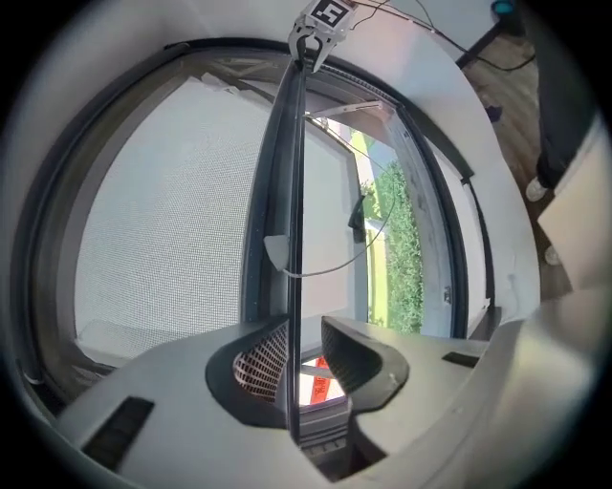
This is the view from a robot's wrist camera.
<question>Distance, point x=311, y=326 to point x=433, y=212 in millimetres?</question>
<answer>approx. 440 mm</answer>
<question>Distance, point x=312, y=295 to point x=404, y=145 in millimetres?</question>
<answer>approx. 569 mm</answer>
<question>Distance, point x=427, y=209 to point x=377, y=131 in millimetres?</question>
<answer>approx. 503 mm</answer>
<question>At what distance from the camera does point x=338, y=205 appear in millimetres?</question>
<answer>approx. 528 mm</answer>
